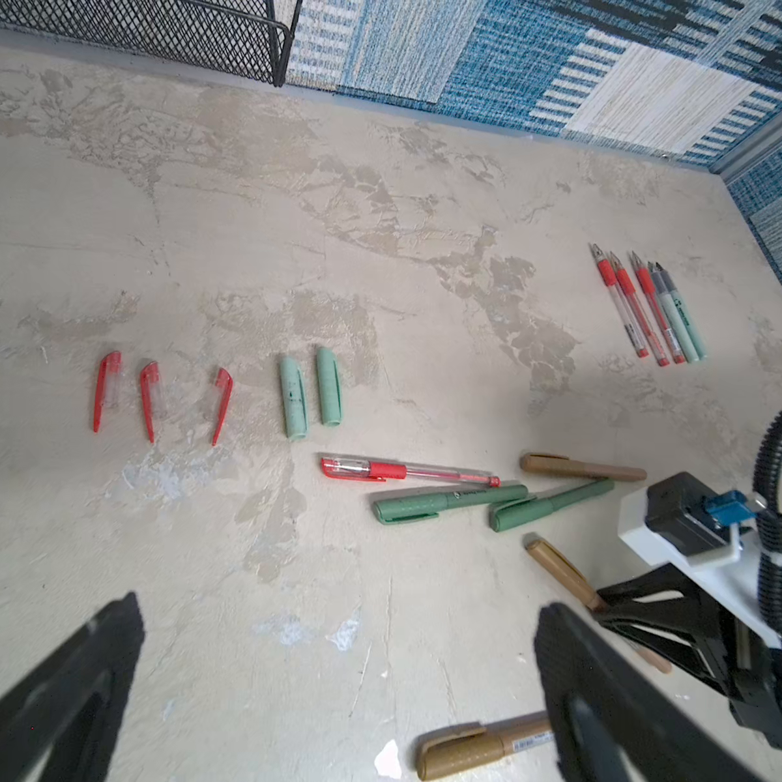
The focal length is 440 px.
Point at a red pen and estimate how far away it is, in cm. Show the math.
Position in the image: (620, 272)
Endpoints: (611, 253), (665, 365)
Size in pixels = sqrt((665 - 611)^2 + (365 - 253)^2) = 124 px
Actual size ≈ 13.7 cm
Depth = focal length * actual size / size in pixels = 440 * 13.7 / 124 = 48.6 cm
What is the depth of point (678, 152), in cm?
69.2
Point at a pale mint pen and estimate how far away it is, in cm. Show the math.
Position in the image: (681, 307)
Endpoints: (658, 264), (704, 358)
Size in pixels = sqrt((704 - 658)^2 + (358 - 264)^2) = 105 px
Actual size ≈ 11.8 cm
Depth = focal length * actual size / size in pixels = 440 * 11.8 / 105 = 49.4 cm
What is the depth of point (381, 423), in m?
0.346
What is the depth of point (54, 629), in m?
0.238
